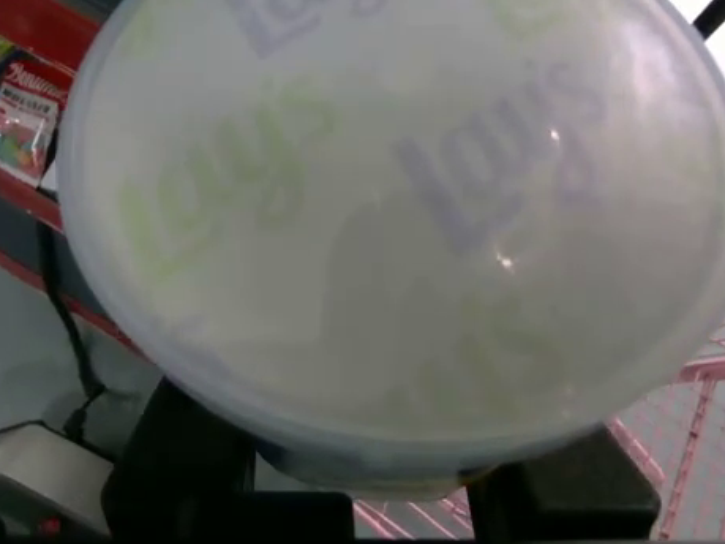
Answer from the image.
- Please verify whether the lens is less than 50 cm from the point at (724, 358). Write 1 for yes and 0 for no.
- 0
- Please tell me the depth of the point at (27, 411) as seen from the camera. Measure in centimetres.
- approximately 102.7 cm
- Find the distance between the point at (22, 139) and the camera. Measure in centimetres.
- approximately 67.6 cm
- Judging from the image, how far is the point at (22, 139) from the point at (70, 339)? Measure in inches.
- approximately 21.0 in
